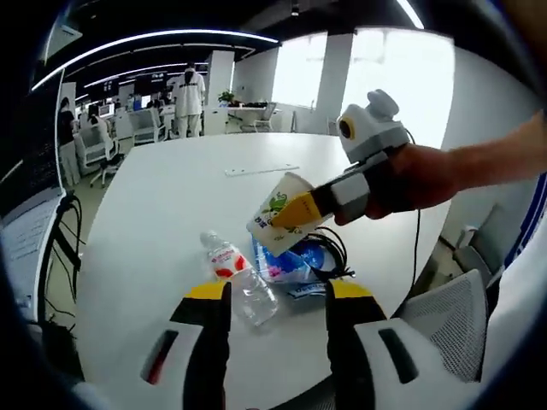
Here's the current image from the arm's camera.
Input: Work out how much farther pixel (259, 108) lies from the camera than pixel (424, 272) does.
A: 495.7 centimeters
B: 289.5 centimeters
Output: B
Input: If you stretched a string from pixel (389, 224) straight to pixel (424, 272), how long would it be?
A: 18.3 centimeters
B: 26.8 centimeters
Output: A
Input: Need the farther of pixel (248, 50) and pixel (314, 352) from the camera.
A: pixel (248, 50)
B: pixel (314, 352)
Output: A
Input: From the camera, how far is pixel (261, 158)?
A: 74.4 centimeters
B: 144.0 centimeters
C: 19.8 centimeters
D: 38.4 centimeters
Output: A
